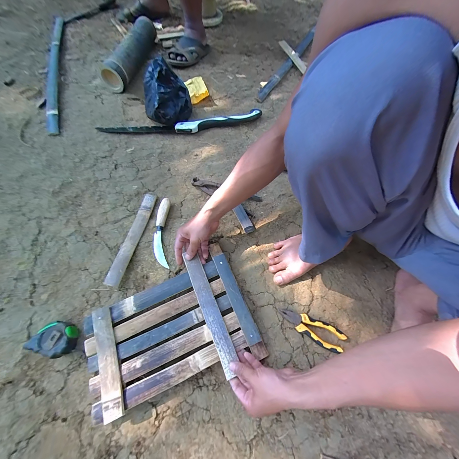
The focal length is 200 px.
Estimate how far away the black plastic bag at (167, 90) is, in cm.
67.0
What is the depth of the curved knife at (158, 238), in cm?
54.5
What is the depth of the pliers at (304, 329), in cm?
44.8
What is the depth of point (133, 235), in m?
0.531
